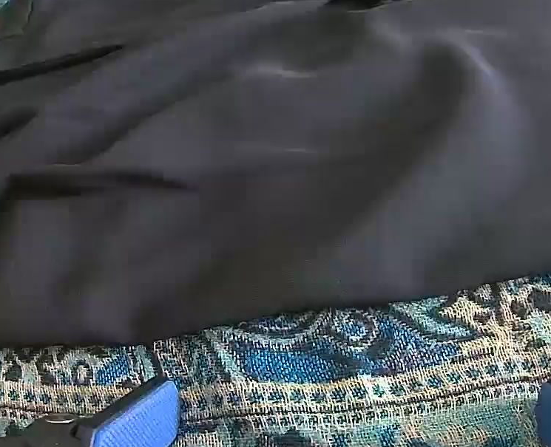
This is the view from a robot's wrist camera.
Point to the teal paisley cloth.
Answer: (365, 371)
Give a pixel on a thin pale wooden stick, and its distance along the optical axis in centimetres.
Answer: Not in frame.
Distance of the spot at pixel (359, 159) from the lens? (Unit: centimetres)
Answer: 19.9 centimeters.
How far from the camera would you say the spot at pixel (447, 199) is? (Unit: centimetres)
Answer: 18.3 centimeters.
